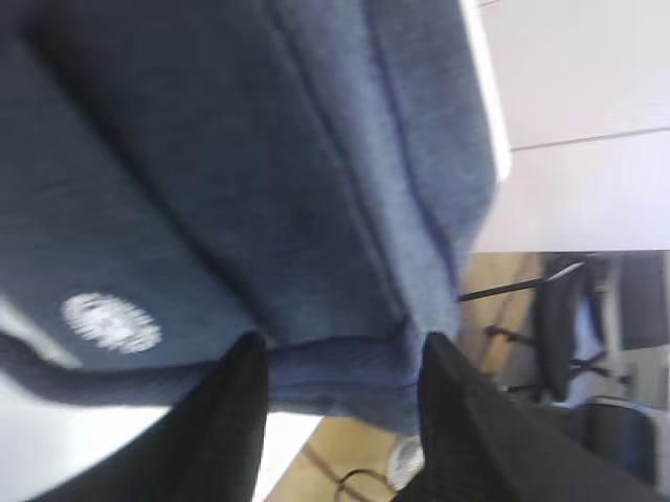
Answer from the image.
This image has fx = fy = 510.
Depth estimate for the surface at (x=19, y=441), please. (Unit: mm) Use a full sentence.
From the viewpoint of this photo, the surface at (x=19, y=441) is 229 mm away.
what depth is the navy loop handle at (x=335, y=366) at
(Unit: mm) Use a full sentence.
The navy loop handle at (x=335, y=366) is at a depth of 128 mm.
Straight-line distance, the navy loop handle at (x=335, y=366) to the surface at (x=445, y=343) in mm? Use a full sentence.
The actual distance between the navy loop handle at (x=335, y=366) and the surface at (x=445, y=343) is close to 31 mm.
